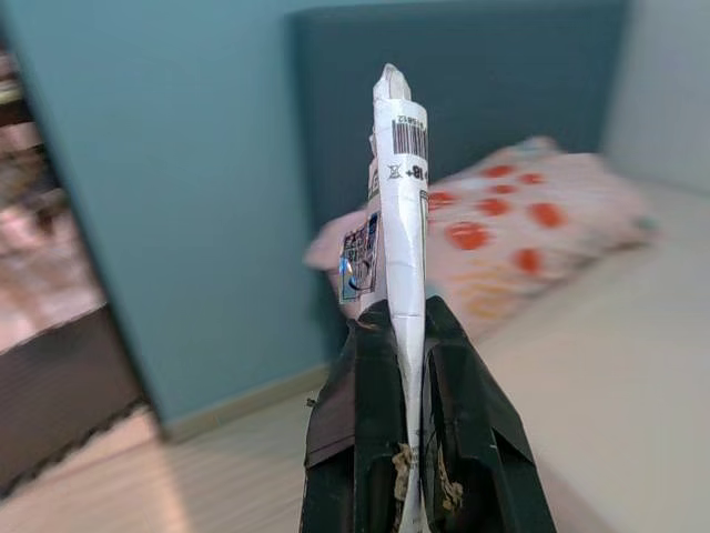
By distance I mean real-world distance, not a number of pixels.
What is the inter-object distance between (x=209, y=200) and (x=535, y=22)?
2.513 feet

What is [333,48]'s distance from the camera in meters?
0.801

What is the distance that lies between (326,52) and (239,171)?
0.273 meters

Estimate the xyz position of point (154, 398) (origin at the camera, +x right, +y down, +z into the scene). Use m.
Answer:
(-0.461, 0.315, 1.023)

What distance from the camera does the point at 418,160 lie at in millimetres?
126

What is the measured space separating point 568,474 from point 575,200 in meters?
0.500

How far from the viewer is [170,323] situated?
950 mm

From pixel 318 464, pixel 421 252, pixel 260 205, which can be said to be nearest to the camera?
pixel 318 464

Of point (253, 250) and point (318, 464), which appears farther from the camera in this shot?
point (253, 250)

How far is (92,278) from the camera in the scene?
86.3 cm

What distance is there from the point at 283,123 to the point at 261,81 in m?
0.085

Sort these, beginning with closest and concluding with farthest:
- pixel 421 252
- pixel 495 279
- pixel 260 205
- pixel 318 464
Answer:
pixel 318 464 < pixel 421 252 < pixel 495 279 < pixel 260 205

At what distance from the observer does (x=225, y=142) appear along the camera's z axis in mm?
840

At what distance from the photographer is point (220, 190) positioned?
869 millimetres

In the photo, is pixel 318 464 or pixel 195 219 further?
pixel 195 219

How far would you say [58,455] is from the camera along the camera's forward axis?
3.593 ft

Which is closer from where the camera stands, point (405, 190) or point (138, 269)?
point (405, 190)

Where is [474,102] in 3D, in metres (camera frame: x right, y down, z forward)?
(0.250, -0.334, 0.952)

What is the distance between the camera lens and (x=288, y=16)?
81.4cm

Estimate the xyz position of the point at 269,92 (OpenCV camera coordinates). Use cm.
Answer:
(-16.3, -31.4, 84.0)

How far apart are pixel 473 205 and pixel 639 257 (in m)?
0.354

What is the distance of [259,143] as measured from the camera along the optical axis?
865 millimetres

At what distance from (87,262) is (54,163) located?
0.186 m
